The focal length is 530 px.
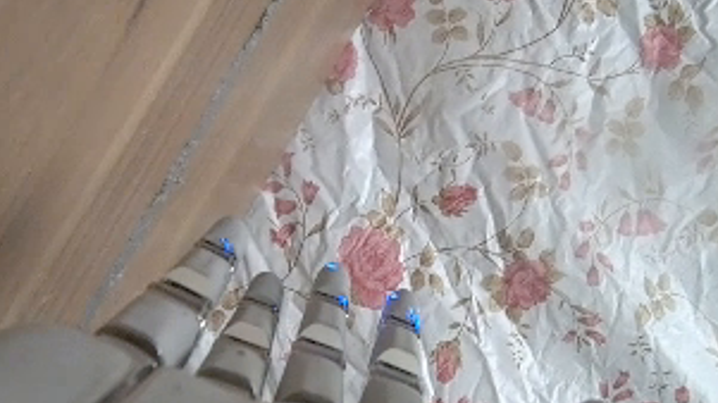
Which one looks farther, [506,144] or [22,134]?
[506,144]

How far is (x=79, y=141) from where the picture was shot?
0.21 metres

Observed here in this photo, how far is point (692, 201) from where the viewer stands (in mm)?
590

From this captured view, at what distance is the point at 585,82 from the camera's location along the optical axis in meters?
0.59

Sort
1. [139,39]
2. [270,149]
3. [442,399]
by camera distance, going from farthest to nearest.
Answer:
[442,399] → [270,149] → [139,39]

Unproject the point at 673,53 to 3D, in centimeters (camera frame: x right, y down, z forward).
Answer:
(33.7, -14.2, 59.5)

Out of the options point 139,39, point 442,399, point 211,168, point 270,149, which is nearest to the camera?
point 139,39

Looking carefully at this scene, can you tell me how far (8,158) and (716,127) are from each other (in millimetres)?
651

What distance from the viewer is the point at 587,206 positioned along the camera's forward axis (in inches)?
23.00

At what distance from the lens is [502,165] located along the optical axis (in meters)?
0.58

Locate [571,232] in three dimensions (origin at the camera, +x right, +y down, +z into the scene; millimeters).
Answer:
(230, 34, 578)

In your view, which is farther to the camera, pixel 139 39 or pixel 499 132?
pixel 499 132

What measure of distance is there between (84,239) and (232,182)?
7.55 inches

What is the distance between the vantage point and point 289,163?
58.1cm

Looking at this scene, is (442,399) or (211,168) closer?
(211,168)

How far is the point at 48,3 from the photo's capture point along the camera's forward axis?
6.42 inches

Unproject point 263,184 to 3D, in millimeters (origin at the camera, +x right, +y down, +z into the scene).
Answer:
(-99, -13, 562)

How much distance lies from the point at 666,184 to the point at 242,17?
1.642 feet

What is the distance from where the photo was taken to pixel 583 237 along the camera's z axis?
0.58 metres

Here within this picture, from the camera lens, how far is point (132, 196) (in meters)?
0.28

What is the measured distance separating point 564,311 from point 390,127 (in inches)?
10.51

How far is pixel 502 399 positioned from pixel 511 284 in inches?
4.59

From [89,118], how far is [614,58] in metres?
0.55
